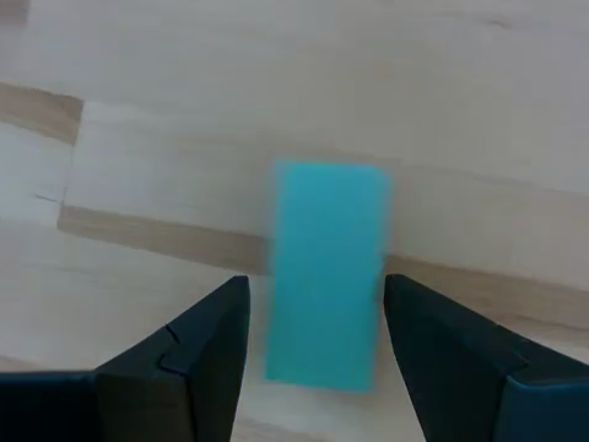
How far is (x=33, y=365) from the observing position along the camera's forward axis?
12.8cm

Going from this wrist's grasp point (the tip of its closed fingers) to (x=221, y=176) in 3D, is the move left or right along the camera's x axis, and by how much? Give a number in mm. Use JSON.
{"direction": "left", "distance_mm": 30}

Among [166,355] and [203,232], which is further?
[203,232]

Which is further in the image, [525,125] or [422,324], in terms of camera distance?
[525,125]

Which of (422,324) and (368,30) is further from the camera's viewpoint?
(368,30)

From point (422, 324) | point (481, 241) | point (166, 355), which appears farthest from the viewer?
point (481, 241)

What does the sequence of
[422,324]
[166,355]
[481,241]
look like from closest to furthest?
[166,355] < [422,324] < [481,241]

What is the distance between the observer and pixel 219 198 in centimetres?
12.7

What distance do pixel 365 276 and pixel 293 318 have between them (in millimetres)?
24

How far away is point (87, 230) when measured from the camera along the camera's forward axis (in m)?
0.129

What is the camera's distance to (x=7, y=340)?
0.129 meters

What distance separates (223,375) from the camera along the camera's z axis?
7.7 centimetres

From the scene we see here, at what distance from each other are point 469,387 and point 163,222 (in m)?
0.098

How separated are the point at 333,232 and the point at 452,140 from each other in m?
0.047

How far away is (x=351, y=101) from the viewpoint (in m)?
0.126

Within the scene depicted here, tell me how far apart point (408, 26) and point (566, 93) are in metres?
0.052

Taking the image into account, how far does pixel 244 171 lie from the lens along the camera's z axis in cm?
12.7

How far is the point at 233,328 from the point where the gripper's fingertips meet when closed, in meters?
0.032

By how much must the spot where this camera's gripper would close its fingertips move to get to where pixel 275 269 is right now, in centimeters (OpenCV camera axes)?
(-1.2, -0.6, 0.9)

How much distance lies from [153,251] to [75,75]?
0.065 metres

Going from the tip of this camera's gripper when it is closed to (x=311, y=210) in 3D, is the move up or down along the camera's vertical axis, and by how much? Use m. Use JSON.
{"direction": "up", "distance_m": 0.023}

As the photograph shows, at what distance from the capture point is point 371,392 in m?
0.122

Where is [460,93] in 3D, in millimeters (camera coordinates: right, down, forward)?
(51, -39, 125)

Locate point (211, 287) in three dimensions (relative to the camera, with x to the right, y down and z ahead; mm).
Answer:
(-27, 21, 126)

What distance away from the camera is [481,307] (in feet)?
0.400

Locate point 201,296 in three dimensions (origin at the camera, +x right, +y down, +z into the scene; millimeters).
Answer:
(-30, 24, 126)
